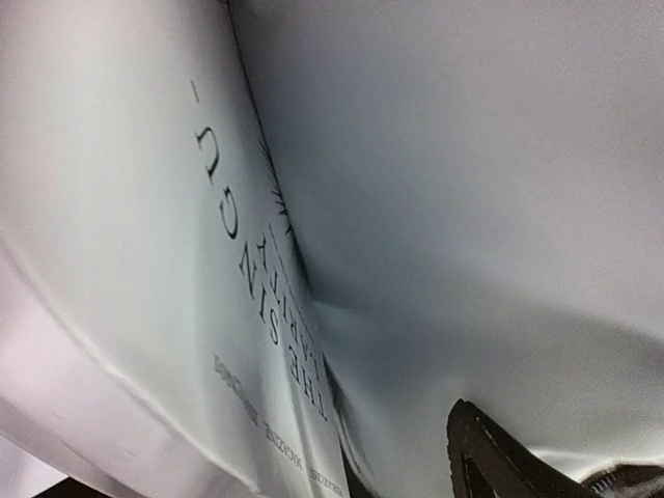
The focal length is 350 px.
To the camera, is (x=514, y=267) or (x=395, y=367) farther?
(x=395, y=367)

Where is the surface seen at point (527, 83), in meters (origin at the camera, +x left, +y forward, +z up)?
(-0.042, 0.060, 0.033)

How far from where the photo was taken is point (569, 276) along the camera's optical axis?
6.8cm

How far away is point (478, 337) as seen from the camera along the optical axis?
93 mm

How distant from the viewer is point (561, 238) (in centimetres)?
6.7

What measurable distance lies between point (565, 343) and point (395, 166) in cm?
6.5

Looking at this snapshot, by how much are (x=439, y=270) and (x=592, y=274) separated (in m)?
0.04

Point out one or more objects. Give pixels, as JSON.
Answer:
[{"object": "white book", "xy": [156, 260]}]

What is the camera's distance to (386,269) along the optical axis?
11.1cm

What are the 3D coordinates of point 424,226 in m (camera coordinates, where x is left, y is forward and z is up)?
(-0.028, 0.093, 0.004)

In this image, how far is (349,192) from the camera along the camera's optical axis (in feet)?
0.35

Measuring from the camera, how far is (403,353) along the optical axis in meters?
0.12

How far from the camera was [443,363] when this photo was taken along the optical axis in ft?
0.35

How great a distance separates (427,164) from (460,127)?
0.01m

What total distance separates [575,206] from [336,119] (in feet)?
0.22

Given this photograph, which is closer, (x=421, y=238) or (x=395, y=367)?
(x=421, y=238)

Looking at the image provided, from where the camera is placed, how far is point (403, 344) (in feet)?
0.39

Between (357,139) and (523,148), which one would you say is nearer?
(523,148)
